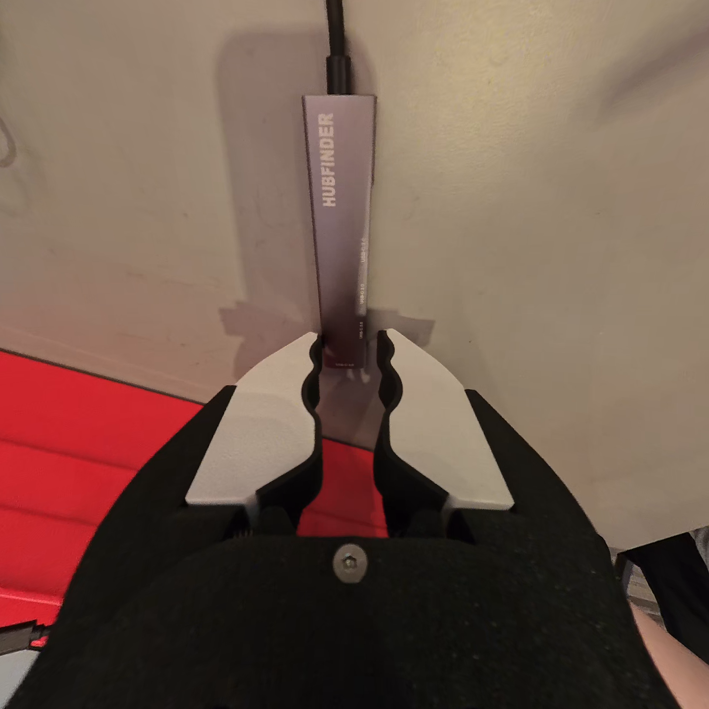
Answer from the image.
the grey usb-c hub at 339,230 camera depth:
10.7 cm.
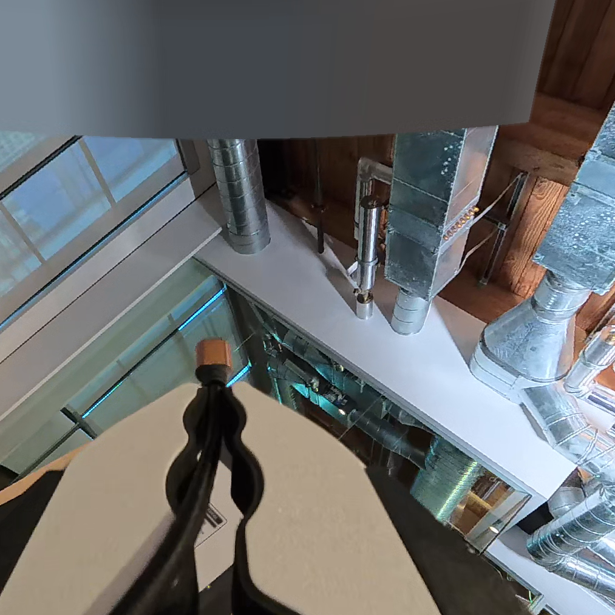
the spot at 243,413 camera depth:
10.9 cm.
